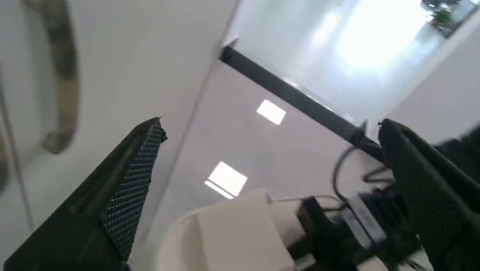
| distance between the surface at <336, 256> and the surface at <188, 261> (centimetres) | 14.0 |
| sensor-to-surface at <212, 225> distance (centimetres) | 27.8 |
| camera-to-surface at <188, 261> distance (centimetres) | 26.3 |
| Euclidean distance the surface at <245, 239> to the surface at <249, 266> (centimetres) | 2.4 |
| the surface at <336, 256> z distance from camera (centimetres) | 27.2 |
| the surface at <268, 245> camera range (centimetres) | 26.6 |
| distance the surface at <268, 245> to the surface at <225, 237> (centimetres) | 4.1 |
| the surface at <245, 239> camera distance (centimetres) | 27.0 |
